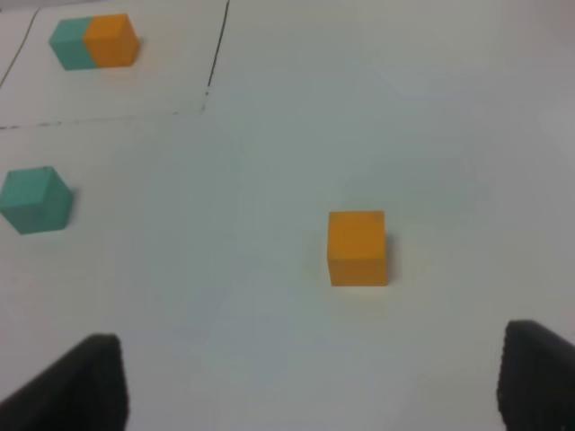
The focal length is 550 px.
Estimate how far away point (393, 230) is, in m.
0.427
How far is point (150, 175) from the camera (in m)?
0.497
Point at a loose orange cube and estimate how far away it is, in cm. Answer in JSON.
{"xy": [358, 249], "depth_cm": 38.0}
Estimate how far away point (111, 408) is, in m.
0.115
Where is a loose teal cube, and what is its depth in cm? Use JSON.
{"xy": [35, 200], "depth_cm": 44.6}
